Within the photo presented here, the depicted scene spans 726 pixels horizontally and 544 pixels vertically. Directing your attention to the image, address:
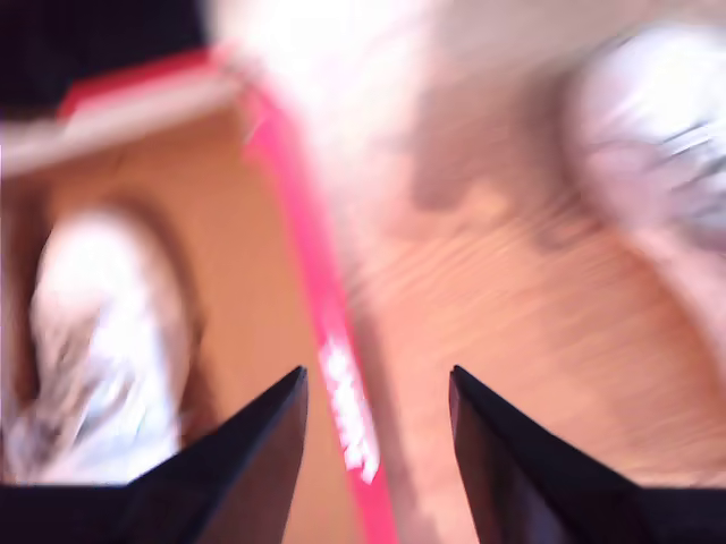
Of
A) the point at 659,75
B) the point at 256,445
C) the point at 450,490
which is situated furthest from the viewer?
the point at 450,490

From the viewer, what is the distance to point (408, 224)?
33.7 cm

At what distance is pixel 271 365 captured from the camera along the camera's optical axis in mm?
345

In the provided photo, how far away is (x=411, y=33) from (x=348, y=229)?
0.132 meters

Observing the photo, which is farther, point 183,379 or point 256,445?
point 183,379

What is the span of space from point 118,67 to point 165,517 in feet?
1.229

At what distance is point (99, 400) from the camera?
12.77 inches

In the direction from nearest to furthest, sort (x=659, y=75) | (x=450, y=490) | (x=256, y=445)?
(x=256, y=445) → (x=659, y=75) → (x=450, y=490)

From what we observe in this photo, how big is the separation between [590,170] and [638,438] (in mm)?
168

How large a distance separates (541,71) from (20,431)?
1.300ft

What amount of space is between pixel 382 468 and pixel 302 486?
0.181 ft

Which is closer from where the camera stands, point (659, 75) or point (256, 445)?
point (256, 445)

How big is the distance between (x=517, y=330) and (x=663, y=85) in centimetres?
15.9

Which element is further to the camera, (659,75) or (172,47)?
(172,47)

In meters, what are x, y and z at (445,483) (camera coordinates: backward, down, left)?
(-0.336, 0.137, -0.049)

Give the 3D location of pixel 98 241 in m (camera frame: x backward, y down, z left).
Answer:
(-0.310, -0.018, 0.162)

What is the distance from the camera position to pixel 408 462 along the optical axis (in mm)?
339

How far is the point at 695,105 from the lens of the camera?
278mm

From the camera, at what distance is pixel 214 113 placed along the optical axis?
288 mm

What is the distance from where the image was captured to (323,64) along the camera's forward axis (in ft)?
1.122

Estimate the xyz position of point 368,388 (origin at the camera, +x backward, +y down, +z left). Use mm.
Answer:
(-342, 77, 1)

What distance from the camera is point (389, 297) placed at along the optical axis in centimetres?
33.9

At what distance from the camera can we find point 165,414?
0.334 metres
